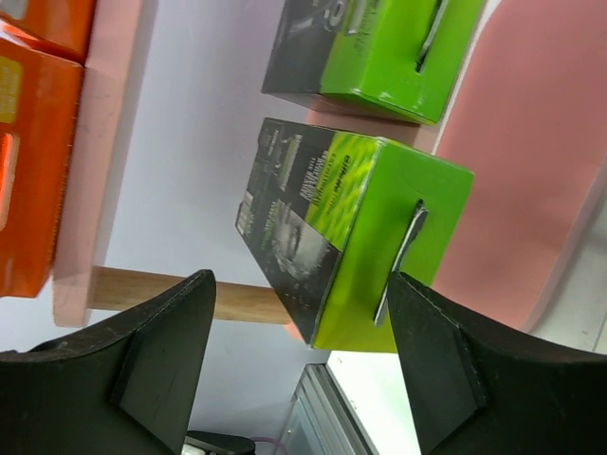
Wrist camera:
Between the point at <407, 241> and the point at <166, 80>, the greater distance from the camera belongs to the point at <166, 80>.
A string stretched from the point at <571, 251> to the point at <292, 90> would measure 0.250 meters.
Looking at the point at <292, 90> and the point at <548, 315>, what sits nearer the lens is the point at <292, 90>.
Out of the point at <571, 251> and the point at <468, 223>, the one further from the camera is the point at <468, 223>.
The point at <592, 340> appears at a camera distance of 0.280 meters.
